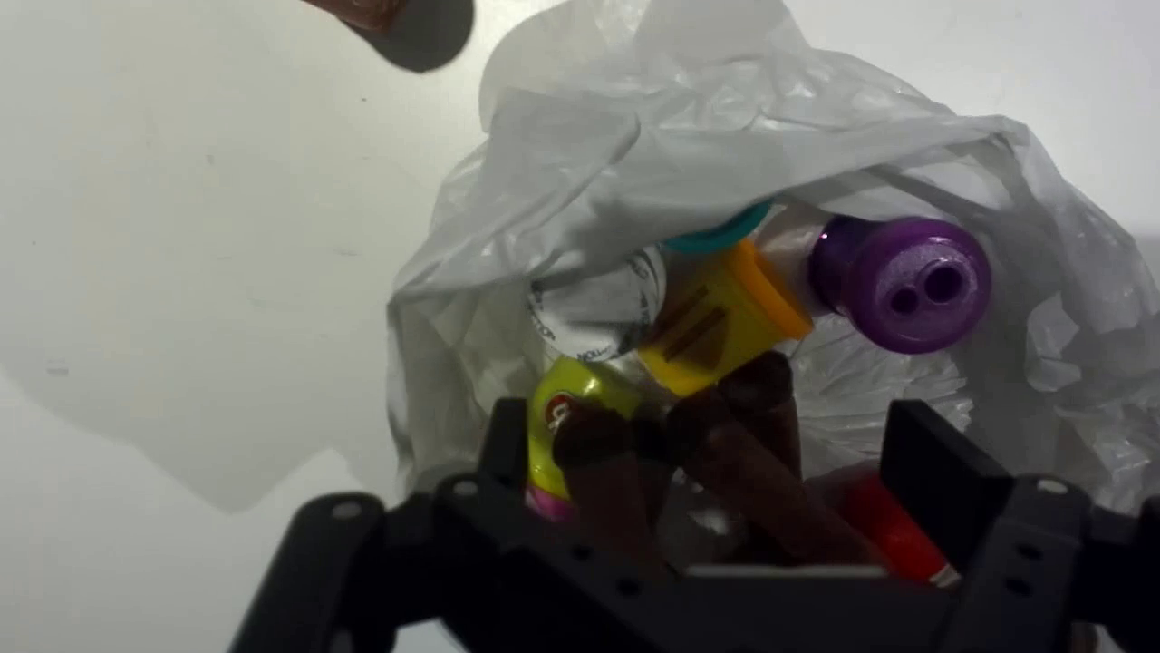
Could you tell me how long the yellow cup at (x=730, y=314) is in the real world?
a) 5 inches
b) 10 inches
c) 2 inches
d) 22 inches
Answer: c
Would you say the purple disc at (x=900, y=270) is wider than 4.1 inches?
a) Yes
b) No
Answer: b
